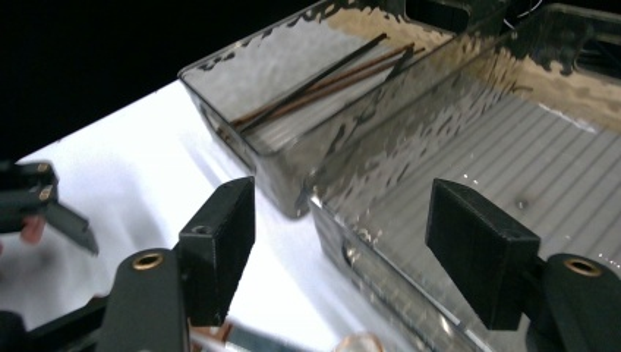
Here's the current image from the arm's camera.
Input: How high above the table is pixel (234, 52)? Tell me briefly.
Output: Measured up from the table, pixel (234, 52) is at 6.9 cm.
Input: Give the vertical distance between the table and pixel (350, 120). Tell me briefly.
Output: Pixel (350, 120) is 6.4 cm above the table.
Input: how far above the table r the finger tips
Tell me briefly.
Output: The fingertips are 11.9 cm off the table.
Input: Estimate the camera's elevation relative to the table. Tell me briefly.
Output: The camera is 21.0 cm above the table.
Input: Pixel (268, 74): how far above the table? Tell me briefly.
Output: Pixel (268, 74) is 3.1 cm above the table.
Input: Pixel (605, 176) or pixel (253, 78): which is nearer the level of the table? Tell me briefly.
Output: Of pixel (605, 176) and pixel (253, 78), pixel (605, 176) is lower.
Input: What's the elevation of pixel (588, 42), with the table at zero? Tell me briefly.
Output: Relative to the table, the height of pixel (588, 42) is 5.2 cm.
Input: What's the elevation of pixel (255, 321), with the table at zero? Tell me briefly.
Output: Relative to the table, the height of pixel (255, 321) is 0.0 cm.
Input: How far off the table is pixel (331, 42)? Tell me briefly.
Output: Measured up from the table, pixel (331, 42) is at 2.6 cm.
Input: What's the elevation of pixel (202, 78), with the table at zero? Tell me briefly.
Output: Pixel (202, 78) is 6.1 cm above the table.
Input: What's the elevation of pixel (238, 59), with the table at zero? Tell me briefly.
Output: Pixel (238, 59) is 6.0 cm above the table.
